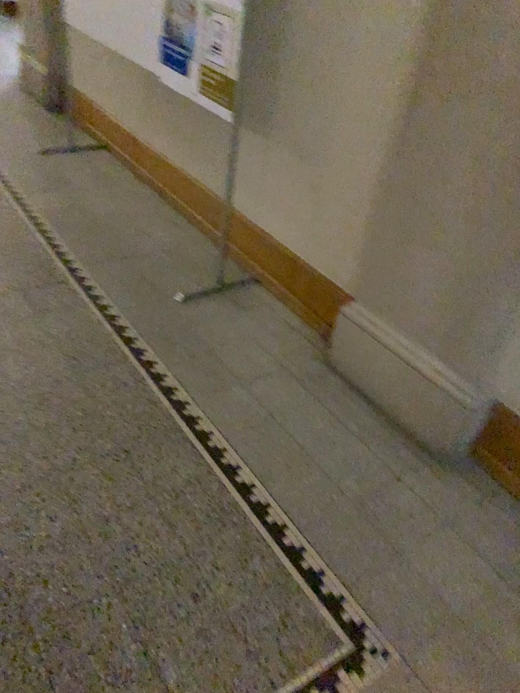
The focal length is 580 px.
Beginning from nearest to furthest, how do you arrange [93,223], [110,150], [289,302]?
[289,302] < [93,223] < [110,150]

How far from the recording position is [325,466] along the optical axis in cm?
181

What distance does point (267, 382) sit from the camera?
6.90ft

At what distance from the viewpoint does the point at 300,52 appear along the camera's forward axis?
2.12m

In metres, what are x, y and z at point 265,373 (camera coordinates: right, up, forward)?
(0.02, -0.10, 2.14)

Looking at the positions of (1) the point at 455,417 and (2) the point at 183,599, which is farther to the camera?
(1) the point at 455,417

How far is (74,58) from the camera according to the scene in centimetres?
381

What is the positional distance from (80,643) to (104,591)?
0.13 metres

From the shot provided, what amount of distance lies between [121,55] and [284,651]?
263 centimetres

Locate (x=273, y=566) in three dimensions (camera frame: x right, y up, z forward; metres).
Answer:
(0.04, -0.57, 1.50)

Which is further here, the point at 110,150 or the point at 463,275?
the point at 110,150

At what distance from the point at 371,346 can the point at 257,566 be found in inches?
33.9

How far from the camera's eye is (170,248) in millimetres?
2786

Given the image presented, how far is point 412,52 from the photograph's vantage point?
1.63m

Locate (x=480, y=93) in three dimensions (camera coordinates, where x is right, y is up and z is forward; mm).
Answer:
(568, 652, 1477)

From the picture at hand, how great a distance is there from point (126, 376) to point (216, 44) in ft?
4.12

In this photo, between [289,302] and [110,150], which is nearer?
[289,302]

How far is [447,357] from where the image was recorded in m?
1.81

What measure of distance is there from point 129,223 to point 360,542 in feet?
6.60

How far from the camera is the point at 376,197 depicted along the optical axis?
6.24ft

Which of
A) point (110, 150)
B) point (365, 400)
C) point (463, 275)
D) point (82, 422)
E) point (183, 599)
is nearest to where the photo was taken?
point (183, 599)

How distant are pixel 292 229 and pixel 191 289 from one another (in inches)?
20.0

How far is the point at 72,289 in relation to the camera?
2394mm
